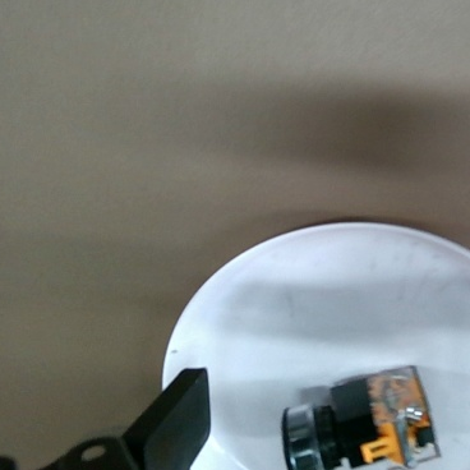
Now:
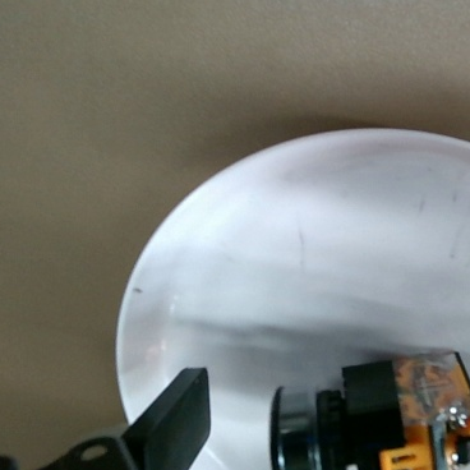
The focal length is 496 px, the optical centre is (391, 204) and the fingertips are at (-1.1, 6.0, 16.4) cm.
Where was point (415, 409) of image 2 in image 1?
[383, 412]
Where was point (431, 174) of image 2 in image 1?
[376, 243]
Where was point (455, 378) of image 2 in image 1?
[411, 386]
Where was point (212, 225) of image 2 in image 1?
[223, 297]
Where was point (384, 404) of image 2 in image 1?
[361, 411]
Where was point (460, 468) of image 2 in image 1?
[421, 449]
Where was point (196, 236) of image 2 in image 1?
[212, 306]
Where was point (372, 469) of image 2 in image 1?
[357, 458]
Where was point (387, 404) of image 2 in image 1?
[363, 411]
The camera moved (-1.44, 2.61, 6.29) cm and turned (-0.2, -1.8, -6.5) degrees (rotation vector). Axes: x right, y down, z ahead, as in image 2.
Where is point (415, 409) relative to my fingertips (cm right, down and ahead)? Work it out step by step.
Match in image 1: (383, 412)
Lens distortion: small
Corrected for the turn = (383, 412) rotated by (0.2, 1.8, 6.5) degrees = (375, 408)
Shift in x = 375 - 415 = -40 px
Pixels from centre = 375 - 391 = -16 px
Depth = (focal length * move right - pixels from centre * move ahead) / shift = (496 * (-1.44) - (-16) * 6.29) / (-40) = (-714.24 - (-100.64)) / (-40) = -613.6 / (-40) = 15.3 cm
Right of the camera = (x - centre x) * depth / focal length = (415 - 391) * 15.3 / 496 = 0.7 cm
Down from the camera = (y - centre y) * depth / focal length = (409 - 204) * 15.3 / 496 = 6.3 cm
Offset = (right, down, depth) - fingertips = (0.7, 6.3, 15.3) - (-1.1, 6.0, 16.4) = (1.8, 0.3, -1.1) cm
Would the fingertips close on that exact spot? yes
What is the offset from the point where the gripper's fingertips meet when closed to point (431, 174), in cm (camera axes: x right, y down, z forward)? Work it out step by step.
Match in image 1: (376, 243)
Lens distortion: small
Corrected for the turn = (376, 243) rotated by (0.2, 1.8, 6.5) degrees = (387, 240)
Shift in y = 240 - 174 = 66 px
Pixels from centre = 240 - 204 = 36 px
Depth = (focal length * move down - pixels from centre * move ahead) / shift = (496 * 2.61 - 36 * 6.29) / 66 = (1294.56 - 226.44) / 66 = 1068.12 / 66 = 16.2 cm
Right of the camera = (x - centre x) * depth / focal length = (431 - 391) * 16.2 / 496 = 1.3 cm
Down from the camera = (y - centre y) * depth / focal length = (174 - 204) * 16.2 / 496 = -1.0 cm
Offset = (right, down, depth) - fingertips = (1.3, -1.0, 16.2) - (-1.1, 6.0, 16.4) = (2.4, -7.0, -0.2) cm
Would the fingertips close on that exact spot? no
